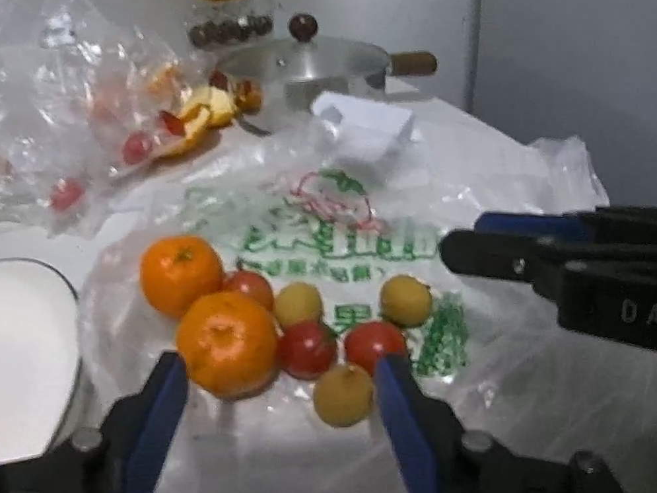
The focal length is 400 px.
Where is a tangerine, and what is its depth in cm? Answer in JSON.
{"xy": [228, 343], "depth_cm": 15.7}
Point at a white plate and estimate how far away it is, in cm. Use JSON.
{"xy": [3, 363], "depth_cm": 18.7}
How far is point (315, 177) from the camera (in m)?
0.244
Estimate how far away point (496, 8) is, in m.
0.423
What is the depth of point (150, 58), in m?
0.379
